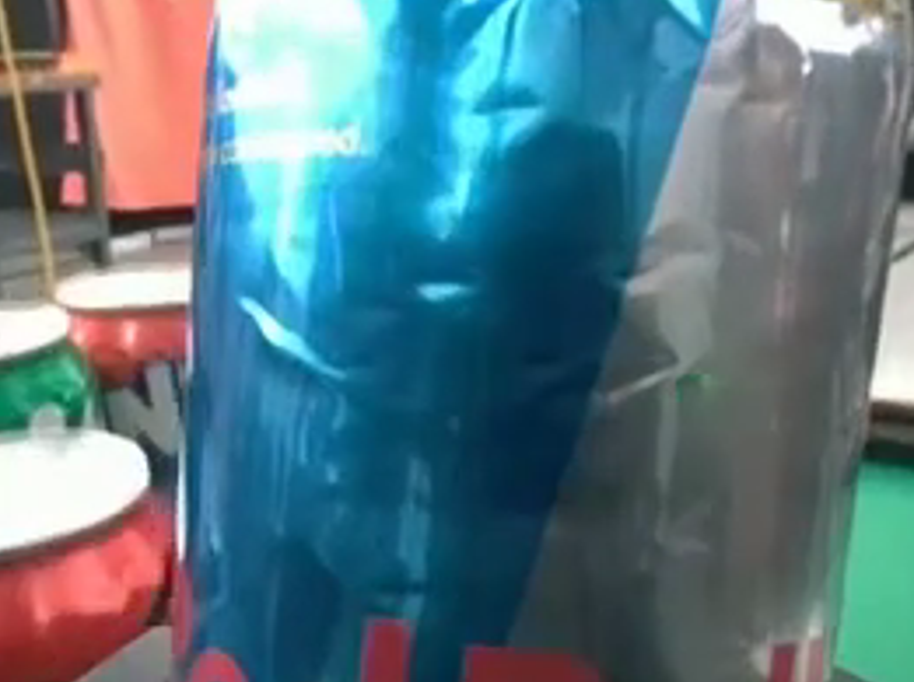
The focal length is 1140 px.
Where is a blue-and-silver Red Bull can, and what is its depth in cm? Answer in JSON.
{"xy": [562, 92], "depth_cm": 6.2}
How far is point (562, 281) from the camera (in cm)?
6.3
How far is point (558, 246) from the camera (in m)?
0.063
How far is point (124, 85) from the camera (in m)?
5.169
